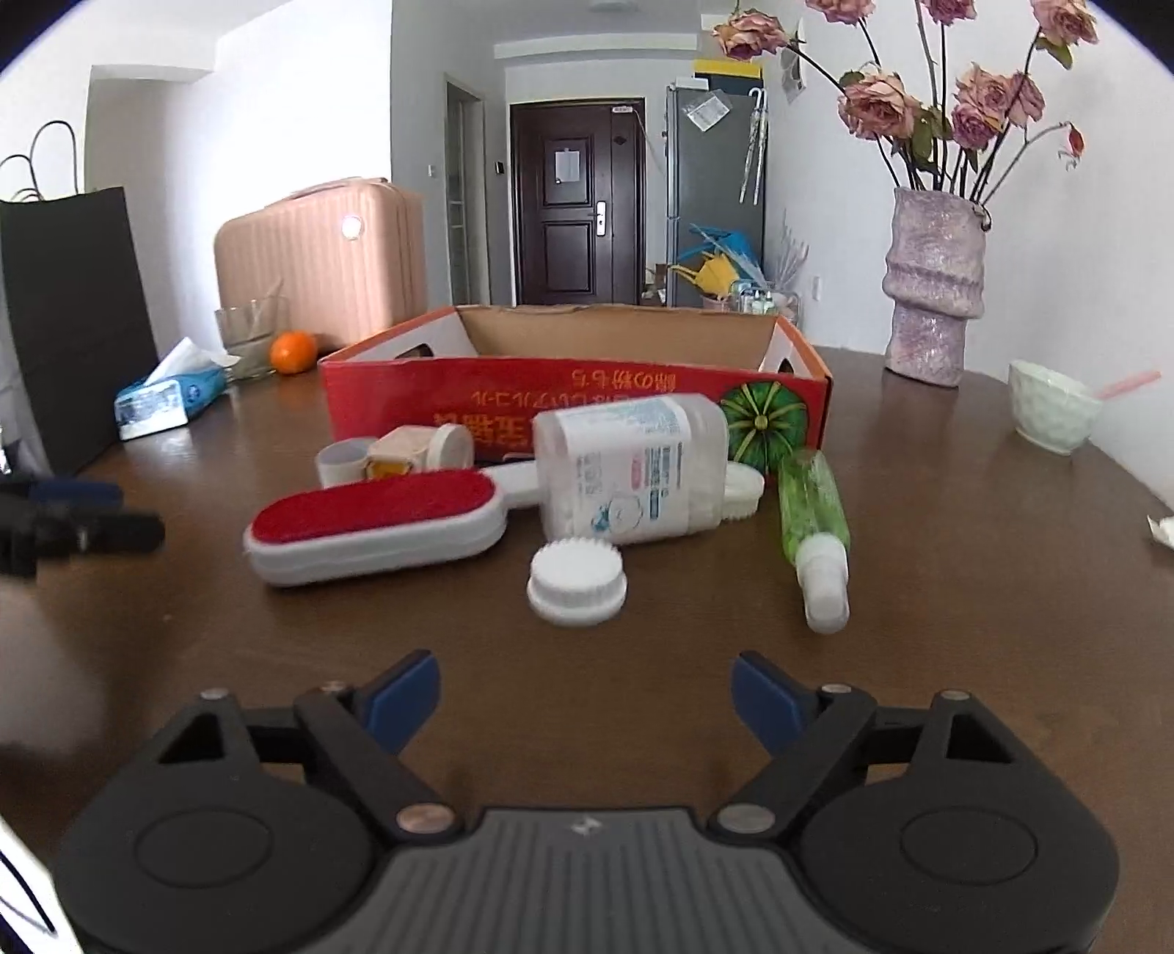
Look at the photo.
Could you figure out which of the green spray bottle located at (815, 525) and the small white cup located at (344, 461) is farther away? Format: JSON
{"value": "small white cup"}
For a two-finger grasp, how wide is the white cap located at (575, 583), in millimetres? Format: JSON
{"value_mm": 40}
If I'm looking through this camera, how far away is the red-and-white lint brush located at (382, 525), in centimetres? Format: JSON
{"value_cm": 23.0}
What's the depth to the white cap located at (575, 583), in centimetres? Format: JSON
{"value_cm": 21.3}
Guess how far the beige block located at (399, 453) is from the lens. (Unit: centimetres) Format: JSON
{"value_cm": 28.6}
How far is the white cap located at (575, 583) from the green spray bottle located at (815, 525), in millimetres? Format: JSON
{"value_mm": 108}
